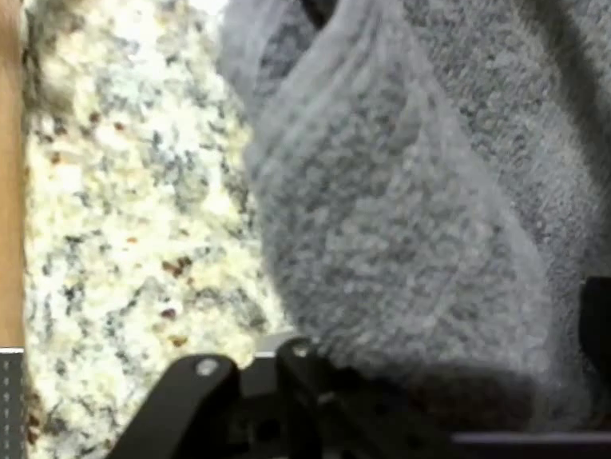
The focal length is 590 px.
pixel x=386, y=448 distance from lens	8 centimetres.
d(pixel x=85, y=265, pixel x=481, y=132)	11 centimetres.
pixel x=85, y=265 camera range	17 centimetres.
